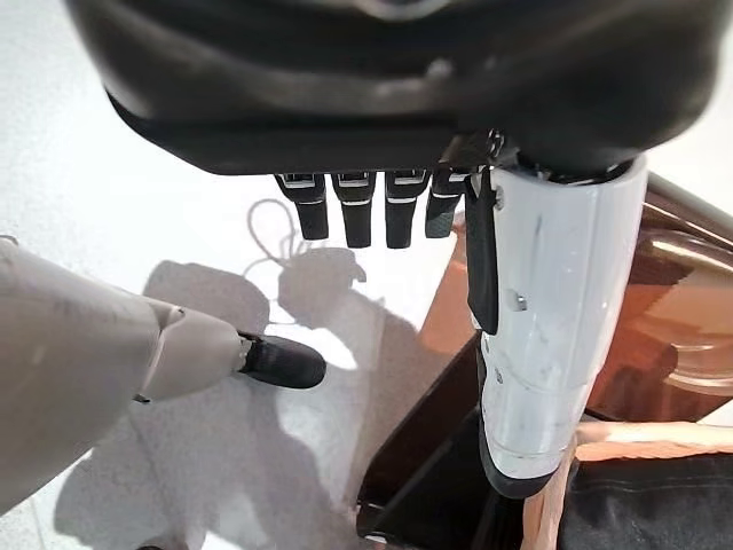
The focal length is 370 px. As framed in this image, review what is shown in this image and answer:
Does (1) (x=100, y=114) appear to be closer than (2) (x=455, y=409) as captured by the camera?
No

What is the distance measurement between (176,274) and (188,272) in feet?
0.050

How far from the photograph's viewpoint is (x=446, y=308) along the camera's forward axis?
59.2 centimetres

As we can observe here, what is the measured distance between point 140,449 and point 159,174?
0.376 meters

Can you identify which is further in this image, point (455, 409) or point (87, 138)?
point (87, 138)

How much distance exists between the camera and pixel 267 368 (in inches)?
18.66

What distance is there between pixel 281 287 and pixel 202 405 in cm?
18.8

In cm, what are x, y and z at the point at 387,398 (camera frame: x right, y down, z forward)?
(1.7, 19.0, 54.5)

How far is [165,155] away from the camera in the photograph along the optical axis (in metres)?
0.551

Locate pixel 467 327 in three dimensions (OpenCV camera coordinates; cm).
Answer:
(14.7, 9.3, 59.5)

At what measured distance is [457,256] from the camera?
0.615m

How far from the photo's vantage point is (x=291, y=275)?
1.808 ft

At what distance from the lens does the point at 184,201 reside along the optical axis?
54.2cm

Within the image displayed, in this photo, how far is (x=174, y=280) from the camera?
51.8 cm

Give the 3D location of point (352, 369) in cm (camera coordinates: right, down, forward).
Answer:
(-3.6, 14.7, 54.3)

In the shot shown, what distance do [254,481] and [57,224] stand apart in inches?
17.28

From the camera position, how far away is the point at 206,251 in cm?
53.4

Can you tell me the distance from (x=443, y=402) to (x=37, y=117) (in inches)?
26.76

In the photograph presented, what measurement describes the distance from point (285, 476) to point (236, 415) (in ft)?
0.344

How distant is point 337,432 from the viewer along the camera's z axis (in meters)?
0.521

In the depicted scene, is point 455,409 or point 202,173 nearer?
point 455,409
